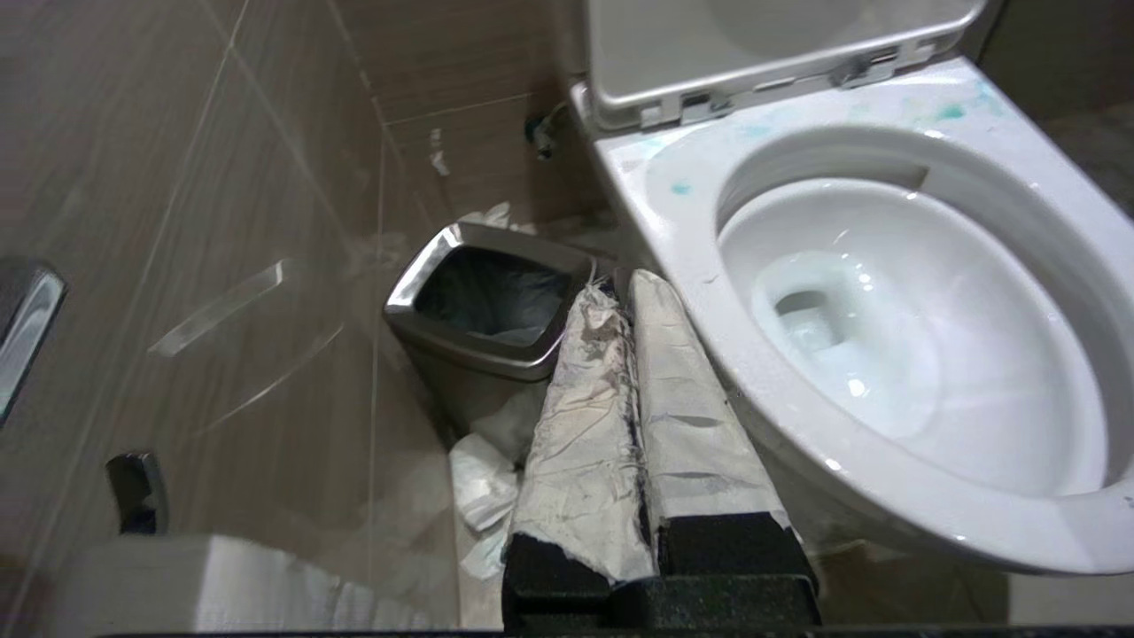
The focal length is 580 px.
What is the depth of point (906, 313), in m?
0.611
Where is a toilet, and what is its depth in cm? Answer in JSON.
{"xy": [888, 246], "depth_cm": 62.6}
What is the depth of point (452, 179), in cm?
110.4
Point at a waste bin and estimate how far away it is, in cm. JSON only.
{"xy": [490, 284], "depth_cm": 78.2}
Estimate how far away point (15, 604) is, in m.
0.209
